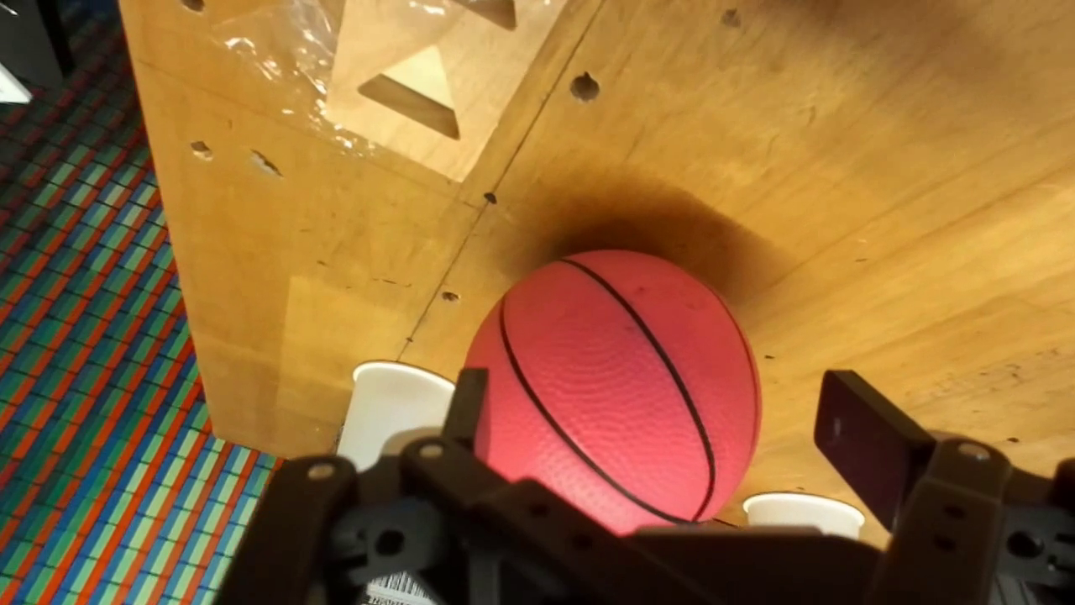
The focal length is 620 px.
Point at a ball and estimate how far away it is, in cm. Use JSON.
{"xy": [621, 370], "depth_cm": 19.6}
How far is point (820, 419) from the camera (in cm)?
16.0
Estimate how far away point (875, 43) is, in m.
0.165
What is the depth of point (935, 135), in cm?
18.5
